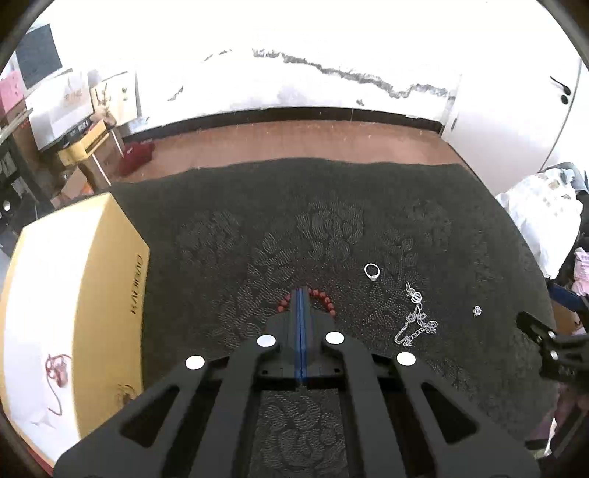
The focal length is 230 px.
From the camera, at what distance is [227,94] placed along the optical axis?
1.163m

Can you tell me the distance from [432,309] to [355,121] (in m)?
1.513

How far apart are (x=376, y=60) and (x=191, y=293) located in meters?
1.578

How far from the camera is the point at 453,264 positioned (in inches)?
10.21

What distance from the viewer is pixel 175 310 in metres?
0.217

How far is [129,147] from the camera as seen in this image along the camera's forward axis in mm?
1096

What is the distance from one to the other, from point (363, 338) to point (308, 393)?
0.078 m

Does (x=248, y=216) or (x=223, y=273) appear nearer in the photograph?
(x=223, y=273)

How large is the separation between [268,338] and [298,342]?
1.1cm

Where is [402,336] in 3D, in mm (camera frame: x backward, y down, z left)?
(-206, 107, -116)

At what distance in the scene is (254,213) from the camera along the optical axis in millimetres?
300

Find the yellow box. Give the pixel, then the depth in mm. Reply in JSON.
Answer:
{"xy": [110, 294], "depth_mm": 155}

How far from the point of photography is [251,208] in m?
0.306

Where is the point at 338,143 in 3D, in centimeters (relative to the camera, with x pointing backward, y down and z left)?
(-122.3, -54.9, -25.6)

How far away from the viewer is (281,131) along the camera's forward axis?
4.216ft

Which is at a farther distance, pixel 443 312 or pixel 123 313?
pixel 443 312

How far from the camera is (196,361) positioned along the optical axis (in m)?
0.064

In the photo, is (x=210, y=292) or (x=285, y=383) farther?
(x=210, y=292)
